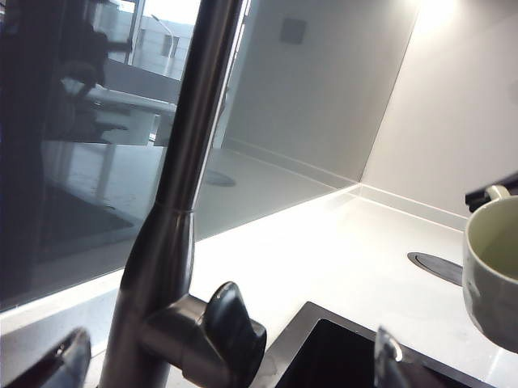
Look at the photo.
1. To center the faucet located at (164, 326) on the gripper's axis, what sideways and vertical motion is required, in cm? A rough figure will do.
left: 5 centimetres / down: 9 centimetres
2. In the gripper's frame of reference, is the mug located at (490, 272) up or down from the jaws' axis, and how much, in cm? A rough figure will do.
down: 10 centimetres
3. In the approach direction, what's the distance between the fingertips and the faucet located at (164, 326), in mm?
81 millimetres
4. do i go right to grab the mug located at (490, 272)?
yes
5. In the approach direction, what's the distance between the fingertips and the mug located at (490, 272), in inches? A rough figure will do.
5 inches
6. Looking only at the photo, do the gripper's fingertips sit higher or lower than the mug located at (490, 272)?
lower
